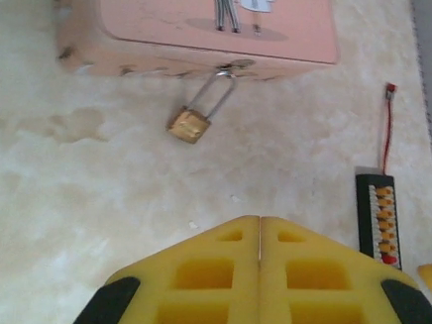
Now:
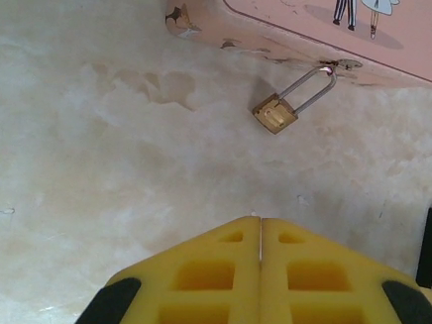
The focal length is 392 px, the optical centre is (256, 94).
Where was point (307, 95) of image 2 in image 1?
[215, 101]
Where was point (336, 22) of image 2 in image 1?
[220, 28]
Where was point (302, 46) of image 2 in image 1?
[194, 56]
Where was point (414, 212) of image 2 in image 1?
[343, 182]
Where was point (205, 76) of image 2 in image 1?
[112, 106]
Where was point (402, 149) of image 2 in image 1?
[318, 128]
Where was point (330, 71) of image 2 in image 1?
[228, 74]
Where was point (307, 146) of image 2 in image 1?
[228, 147]
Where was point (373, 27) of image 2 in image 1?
[256, 26]
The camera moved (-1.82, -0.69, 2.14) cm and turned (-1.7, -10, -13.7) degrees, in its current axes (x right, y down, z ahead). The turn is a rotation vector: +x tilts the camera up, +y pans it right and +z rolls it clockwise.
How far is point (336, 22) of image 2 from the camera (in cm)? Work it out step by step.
Match in image 1: (220, 28)
Lens distortion: small
With the camera's turn undone = (220, 28) rotated by (1.7, 10, 13.7) degrees = (306, 17)
Parallax in x = 306 - 336 = -30 px
Pixels from centre = 306 - 256 = 50 px
Depth = (focal length × move right - pixels from centre × move ahead) / parallax = (392 × (-1.82) - 50 × 2.14) / (-30) = (-713.44 - 107) / (-30) = -820.44 / (-30) = 27.3 cm
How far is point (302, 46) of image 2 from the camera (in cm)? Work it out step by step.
Match in image 1: (194, 56)
Lens distortion: small
With the camera's turn undone = (194, 56) rotated by (1.7, 10, 13.7) degrees = (274, 39)
Parallax in x = 274 - 302 = -28 px
Pixels from centre = 274 - 256 = 18 px
Depth = (focal length × move right - pixels from centre × move ahead) / parallax = (392 × (-1.82) - 18 × 2.14) / (-28) = (-713.44 - 38.52) / (-28) = -751.96 / (-28) = 26.9 cm
